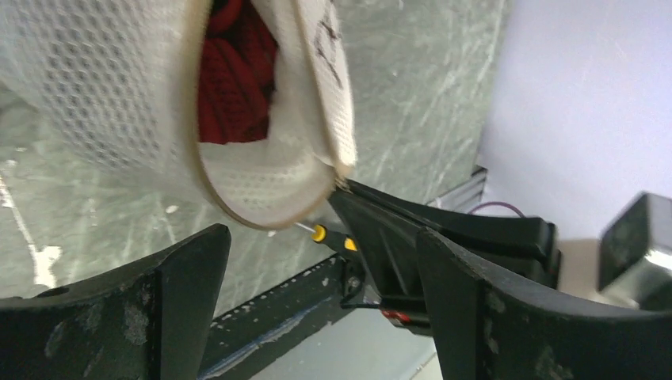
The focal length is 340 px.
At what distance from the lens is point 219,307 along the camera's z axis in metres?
0.34

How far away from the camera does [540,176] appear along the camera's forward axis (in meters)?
0.60

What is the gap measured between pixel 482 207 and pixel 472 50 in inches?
13.52

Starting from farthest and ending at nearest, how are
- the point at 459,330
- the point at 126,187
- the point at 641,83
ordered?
the point at 641,83 → the point at 126,187 → the point at 459,330

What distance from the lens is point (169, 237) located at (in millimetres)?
271

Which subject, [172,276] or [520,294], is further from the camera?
[172,276]

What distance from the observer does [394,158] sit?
0.44 metres

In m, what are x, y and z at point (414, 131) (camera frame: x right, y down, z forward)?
(0.103, -0.079, 0.448)

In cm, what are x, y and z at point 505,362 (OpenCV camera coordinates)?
(3.6, 3.6, 7.2)

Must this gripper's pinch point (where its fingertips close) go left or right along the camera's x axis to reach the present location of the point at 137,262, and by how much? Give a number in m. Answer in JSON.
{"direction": "left", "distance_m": 0.052}

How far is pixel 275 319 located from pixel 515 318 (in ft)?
1.22

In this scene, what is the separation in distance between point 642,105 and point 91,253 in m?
0.66

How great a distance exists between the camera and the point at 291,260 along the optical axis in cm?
38.0

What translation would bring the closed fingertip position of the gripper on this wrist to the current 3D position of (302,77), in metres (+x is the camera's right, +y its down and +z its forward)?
(-0.009, -0.069, 0.004)

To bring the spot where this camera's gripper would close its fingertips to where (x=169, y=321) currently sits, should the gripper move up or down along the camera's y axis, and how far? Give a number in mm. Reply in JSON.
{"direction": "down", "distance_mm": 19}

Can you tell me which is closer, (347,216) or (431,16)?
(347,216)

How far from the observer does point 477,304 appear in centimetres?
8.5

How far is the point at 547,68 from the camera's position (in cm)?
53.7

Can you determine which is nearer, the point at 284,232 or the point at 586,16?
the point at 284,232

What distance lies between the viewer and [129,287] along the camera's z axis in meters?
0.08

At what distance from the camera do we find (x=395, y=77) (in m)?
0.38

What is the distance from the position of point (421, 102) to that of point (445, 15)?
0.336ft

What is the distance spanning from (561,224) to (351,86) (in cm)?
48.4

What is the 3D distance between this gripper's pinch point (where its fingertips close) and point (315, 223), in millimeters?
233

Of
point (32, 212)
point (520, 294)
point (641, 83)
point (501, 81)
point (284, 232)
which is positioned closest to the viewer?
point (520, 294)

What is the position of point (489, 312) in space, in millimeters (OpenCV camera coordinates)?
(36, 28, 79)

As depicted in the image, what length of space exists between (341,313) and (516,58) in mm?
500
